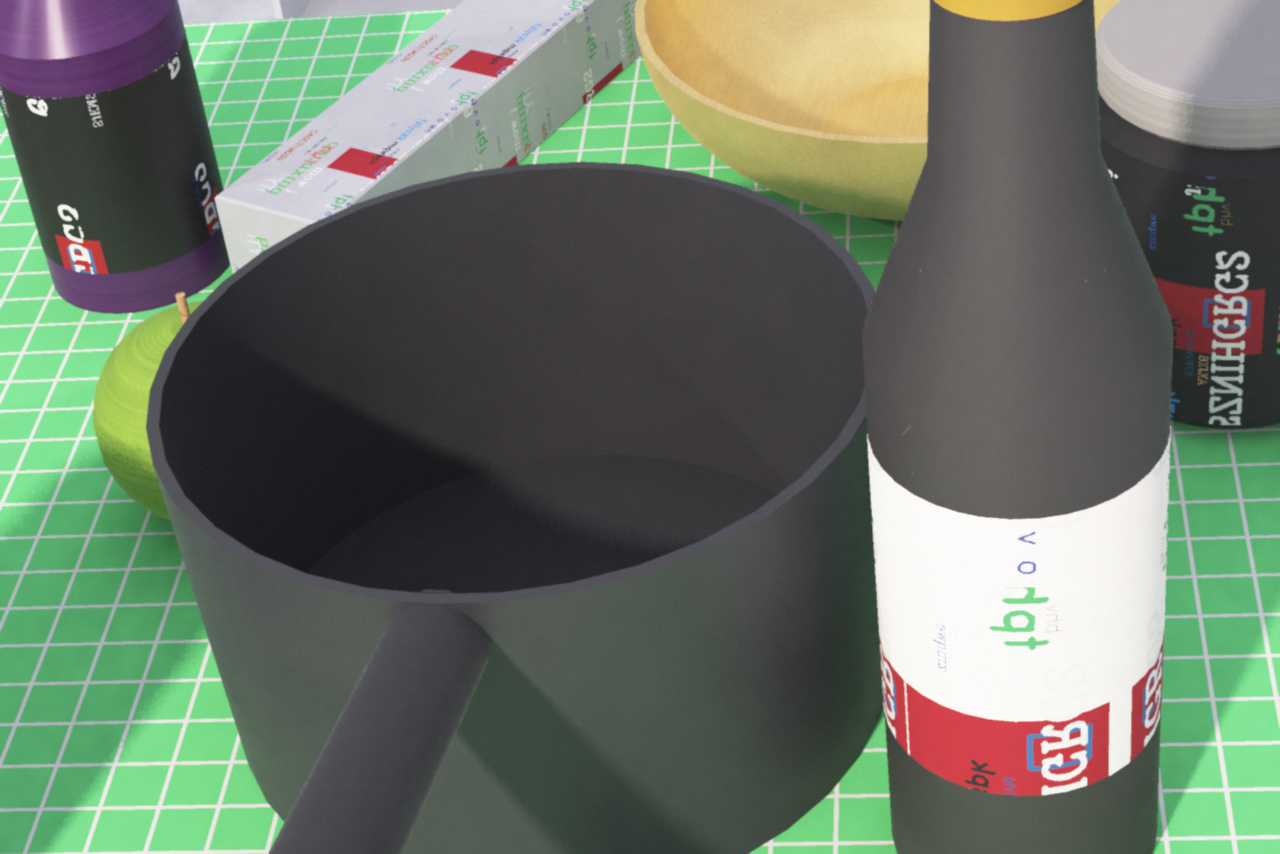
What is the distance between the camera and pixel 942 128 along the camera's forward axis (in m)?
0.45

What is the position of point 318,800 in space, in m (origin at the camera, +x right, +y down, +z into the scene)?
(-0.058, 0.067, 0.446)

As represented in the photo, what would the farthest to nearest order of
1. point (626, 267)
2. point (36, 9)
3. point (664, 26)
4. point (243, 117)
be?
point (243, 117), point (664, 26), point (36, 9), point (626, 267)

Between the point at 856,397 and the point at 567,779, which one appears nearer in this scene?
the point at 567,779

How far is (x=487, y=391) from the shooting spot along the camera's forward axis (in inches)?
26.49

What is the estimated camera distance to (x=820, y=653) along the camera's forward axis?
55.4 cm

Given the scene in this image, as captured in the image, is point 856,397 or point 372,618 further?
point 856,397

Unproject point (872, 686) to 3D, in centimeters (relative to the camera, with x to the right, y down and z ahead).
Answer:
(5.5, 6.1, 58.9)

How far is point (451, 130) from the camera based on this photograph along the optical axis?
0.79 m

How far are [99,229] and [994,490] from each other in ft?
1.23

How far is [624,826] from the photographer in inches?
21.58

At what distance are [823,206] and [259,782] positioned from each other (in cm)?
25.9

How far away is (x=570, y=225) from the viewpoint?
2.115 ft

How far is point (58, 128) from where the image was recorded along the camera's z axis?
2.418 feet

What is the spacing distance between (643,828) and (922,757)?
66 millimetres

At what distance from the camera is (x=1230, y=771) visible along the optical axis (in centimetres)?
57.5

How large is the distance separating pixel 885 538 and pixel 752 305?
5.64 inches

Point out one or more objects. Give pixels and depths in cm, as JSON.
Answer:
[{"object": "box", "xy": [436, 112], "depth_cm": 78.7}]
